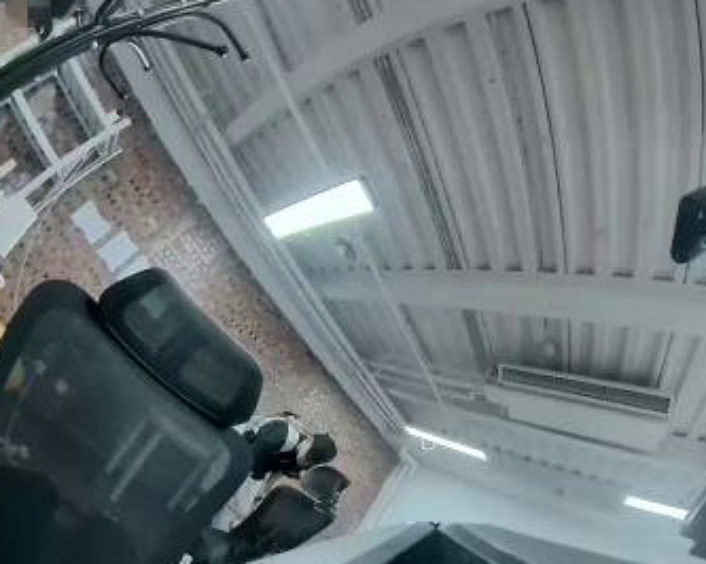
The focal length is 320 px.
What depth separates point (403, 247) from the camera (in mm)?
2627

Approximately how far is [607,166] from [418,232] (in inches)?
53.83

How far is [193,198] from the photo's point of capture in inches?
115.12

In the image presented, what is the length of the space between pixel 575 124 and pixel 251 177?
270.0 cm

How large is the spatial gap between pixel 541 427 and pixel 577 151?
95.09 inches

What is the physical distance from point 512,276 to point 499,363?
104.5 cm

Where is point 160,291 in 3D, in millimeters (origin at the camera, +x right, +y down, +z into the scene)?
(-356, 5, 580)

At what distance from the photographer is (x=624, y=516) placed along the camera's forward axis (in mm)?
2065

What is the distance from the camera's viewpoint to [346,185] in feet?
5.972

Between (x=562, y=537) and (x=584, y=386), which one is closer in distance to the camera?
(x=584, y=386)

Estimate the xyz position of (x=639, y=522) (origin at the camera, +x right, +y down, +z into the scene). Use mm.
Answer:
(3026, 2489, 1916)

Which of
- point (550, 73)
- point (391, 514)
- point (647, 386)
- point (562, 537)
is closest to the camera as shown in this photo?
point (550, 73)

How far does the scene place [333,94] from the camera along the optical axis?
7.154ft

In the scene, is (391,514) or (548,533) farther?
(391,514)

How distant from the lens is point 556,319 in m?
2.018

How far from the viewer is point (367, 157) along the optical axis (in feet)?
7.640

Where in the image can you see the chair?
[79,448]

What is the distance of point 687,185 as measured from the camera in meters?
1.067
